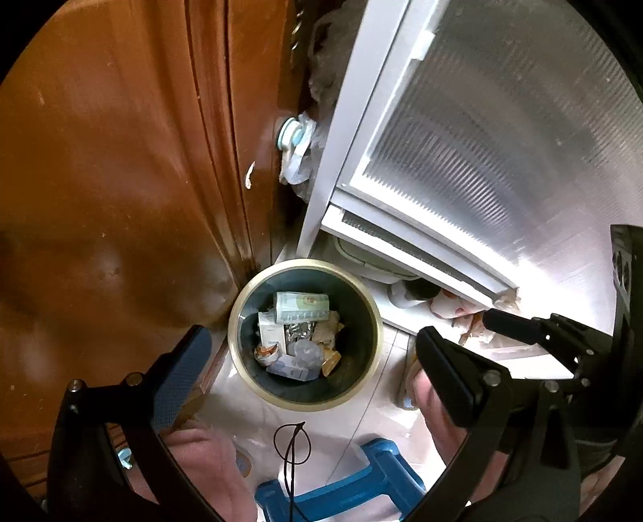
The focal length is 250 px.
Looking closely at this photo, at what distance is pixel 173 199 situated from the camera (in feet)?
0.387

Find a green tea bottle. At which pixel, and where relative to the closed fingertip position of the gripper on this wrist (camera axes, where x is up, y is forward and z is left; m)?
[302, 307], offset (-0.065, 0.335, 0.025)

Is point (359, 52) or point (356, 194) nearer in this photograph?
point (359, 52)

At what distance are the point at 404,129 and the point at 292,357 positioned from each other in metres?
0.443

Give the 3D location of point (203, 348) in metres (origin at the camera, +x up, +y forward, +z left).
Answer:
(-0.043, 0.099, 0.051)

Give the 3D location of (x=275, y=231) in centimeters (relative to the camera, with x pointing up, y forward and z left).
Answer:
(3.9, 39.0, 6.3)

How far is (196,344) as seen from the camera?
0.306 ft

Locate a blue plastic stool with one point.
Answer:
(346, 482)

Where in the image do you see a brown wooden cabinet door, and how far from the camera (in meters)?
(121, 181), 0.074 meters

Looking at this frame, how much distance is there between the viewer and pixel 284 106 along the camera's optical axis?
6.96 inches

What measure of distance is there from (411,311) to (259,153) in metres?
0.454

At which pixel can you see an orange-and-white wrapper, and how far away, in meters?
(267, 349), 0.465 meters

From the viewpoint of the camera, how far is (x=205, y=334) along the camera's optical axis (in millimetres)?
104

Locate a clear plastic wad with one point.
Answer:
(308,351)

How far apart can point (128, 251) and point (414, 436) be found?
73.4cm

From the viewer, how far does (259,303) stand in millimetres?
455

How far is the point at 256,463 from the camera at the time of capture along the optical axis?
1.402 ft

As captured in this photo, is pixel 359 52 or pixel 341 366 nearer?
pixel 359 52

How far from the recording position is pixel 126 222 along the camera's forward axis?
90 mm

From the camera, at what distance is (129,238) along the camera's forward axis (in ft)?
0.316

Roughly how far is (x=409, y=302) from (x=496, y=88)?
0.437 metres

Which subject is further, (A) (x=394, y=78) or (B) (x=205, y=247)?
(B) (x=205, y=247)
